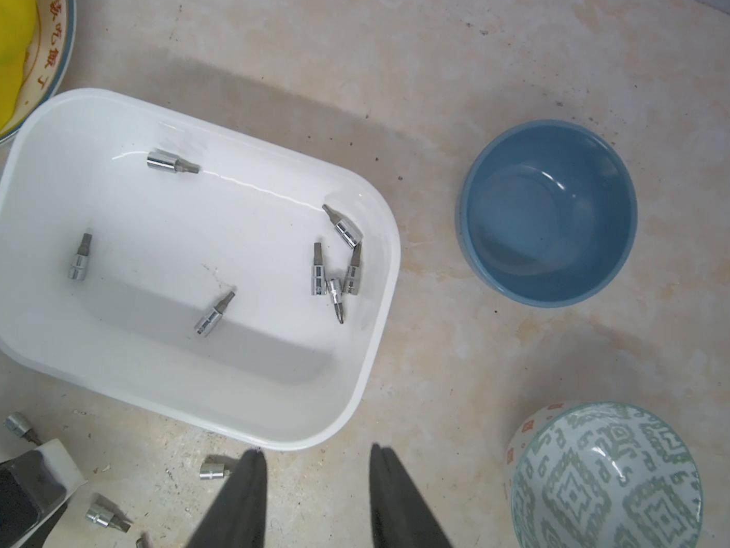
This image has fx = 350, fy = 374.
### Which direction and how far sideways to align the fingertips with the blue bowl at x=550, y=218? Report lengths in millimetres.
176 millimetres right.

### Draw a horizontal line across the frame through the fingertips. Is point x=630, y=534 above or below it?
Below.

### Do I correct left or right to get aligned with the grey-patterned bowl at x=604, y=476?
Right.

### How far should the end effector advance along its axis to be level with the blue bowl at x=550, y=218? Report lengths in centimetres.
19.0 centimetres.

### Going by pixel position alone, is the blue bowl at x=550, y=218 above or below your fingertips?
Above.

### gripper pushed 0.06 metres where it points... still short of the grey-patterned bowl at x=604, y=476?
Yes.

